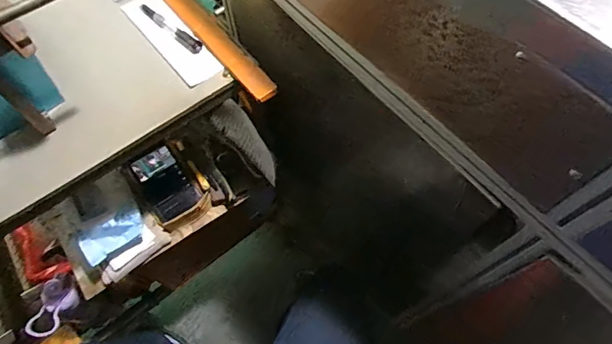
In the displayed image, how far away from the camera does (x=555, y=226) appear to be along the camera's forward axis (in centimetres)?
37.3

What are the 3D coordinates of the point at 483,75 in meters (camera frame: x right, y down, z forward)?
(0.147, -0.080, 0.337)

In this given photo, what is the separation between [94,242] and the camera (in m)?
0.65

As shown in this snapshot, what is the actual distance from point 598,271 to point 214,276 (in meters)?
1.05

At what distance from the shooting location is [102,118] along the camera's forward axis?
0.54 metres

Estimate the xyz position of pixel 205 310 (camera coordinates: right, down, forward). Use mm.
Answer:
(-297, 410, 1212)

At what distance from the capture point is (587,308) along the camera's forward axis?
0.50 metres

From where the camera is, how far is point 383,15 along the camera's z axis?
0.40 meters

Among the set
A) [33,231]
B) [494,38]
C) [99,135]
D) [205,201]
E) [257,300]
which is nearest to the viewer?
[494,38]

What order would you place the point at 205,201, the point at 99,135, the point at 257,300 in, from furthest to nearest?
1. the point at 257,300
2. the point at 205,201
3. the point at 99,135

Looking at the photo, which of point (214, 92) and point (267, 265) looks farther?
point (267, 265)

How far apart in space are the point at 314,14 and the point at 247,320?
940 millimetres

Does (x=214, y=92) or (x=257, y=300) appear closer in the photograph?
(x=214, y=92)

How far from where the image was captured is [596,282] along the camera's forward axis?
366mm

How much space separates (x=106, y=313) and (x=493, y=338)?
81.7 cm

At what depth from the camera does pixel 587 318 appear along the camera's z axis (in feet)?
1.61

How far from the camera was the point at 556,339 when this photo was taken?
1.672ft

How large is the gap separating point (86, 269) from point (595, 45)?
770 millimetres

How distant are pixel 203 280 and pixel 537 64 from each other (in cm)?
112.6

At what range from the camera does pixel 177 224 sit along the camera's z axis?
2.358 feet

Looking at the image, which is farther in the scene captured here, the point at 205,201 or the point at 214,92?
the point at 205,201

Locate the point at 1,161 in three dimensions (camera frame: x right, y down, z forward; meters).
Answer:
(-0.392, -0.013, 0.526)

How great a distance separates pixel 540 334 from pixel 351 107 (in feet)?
2.24
